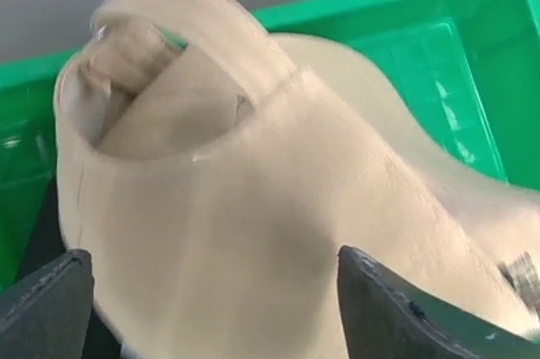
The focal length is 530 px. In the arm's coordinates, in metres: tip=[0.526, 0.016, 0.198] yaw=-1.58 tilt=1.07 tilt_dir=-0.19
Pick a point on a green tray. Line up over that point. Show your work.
Green tray: at (460, 37)
Where the gripper would land: (201, 263)
Gap right in the image ≈ 0.238 m
Gap up in the image ≈ 0.173 m
Image right, in the arm's axes = (cos(yaw), sin(yaw)) = (cos(-1.58), sin(-1.58)) = (-0.009, -1.000)
Image up, in the arm's axes = (-sin(yaw), cos(yaw)) = (1.000, -0.009)
Move = gap right * image right + gap up * image up = 0.238 * (-0.009, -1.000) + 0.173 * (1.000, -0.009) = (0.171, -0.240) m
Goal = tip + move = (0.526, 0.016) + (0.171, -0.240) = (0.697, -0.224) m
Length of the move = sqrt(0.171^2 + (-0.240)^2) = 0.295 m
Lined up to begin with (within 0.02 m)? 0.295 >= 0.02, so no
